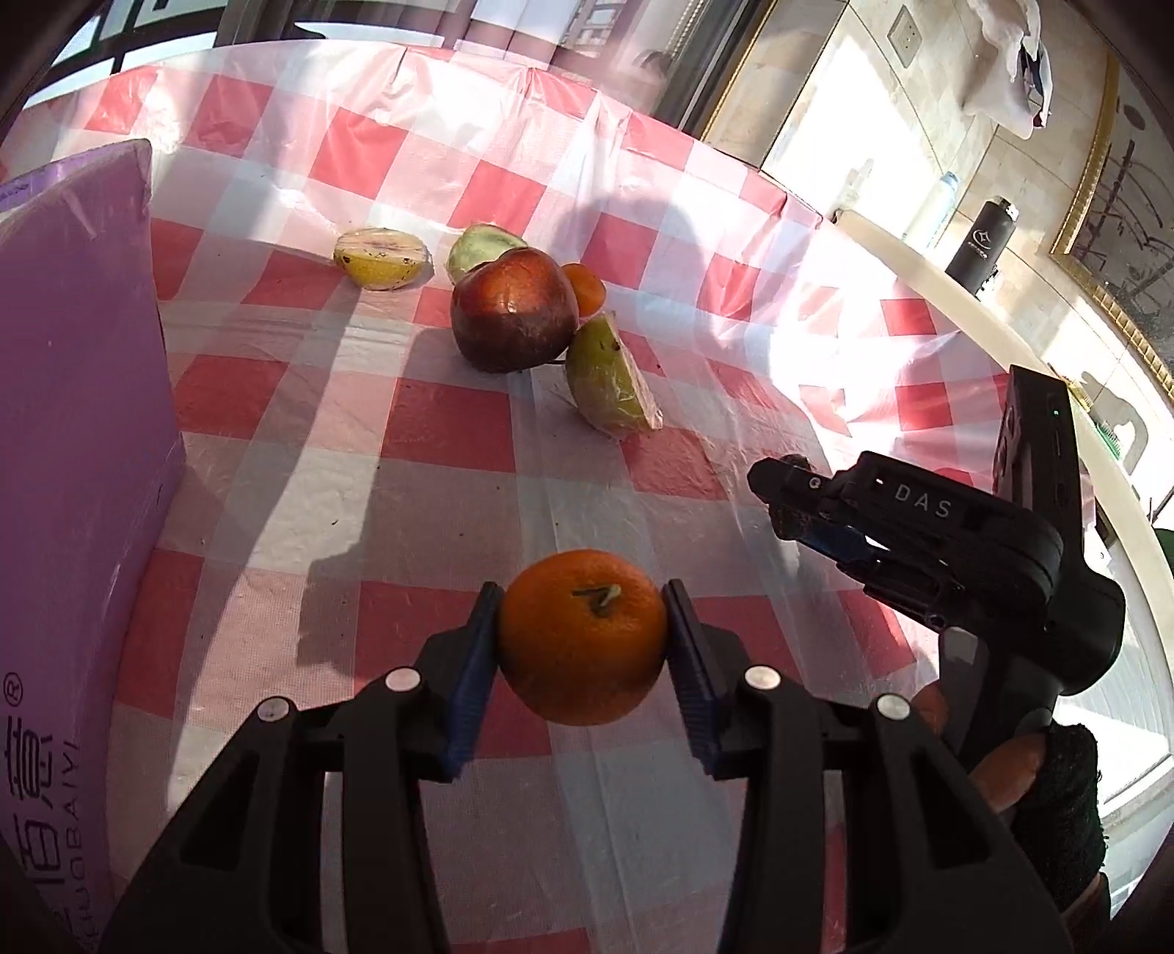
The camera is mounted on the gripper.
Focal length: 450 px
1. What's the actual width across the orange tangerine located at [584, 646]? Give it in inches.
1.5 inches
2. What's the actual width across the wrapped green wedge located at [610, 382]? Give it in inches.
1.3 inches
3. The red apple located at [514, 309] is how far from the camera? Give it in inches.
7.4 inches
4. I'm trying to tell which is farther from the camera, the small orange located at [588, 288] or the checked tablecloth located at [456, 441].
the small orange
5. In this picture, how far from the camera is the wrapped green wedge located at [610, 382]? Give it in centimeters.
19.4 centimeters
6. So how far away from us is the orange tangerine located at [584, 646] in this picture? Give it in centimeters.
8.9 centimeters
